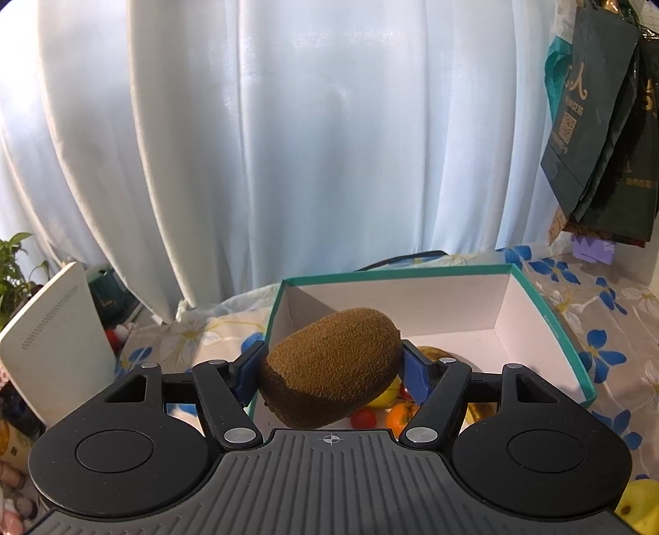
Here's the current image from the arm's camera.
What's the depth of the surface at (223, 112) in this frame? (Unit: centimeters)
38.5

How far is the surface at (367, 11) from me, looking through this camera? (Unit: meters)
0.334

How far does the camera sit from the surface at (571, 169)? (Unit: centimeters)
33.6

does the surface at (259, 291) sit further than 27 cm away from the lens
Yes

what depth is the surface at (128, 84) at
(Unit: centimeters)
31.7

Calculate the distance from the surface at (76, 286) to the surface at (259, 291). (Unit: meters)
0.312

